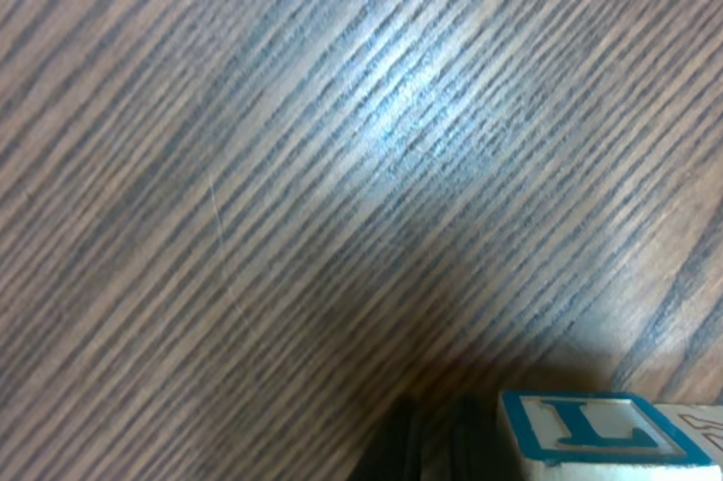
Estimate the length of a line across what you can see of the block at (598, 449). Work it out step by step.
Real size: about 3.0 cm
Opposite edges: (517, 449), (702, 449)
Size in pixels = 702 - 517 = 185 px
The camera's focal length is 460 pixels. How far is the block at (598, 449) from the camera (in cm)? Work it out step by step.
Depth = focal length * real size / size in pixels = 460 * 3.0 / 185 = 7.5 cm
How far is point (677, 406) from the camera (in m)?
0.095
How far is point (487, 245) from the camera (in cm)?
9.5
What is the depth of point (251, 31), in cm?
9.4
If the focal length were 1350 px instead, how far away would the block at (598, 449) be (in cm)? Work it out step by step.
Depth = focal length * real size / size in pixels = 1350 * 3.0 / 185 = 21.9 cm
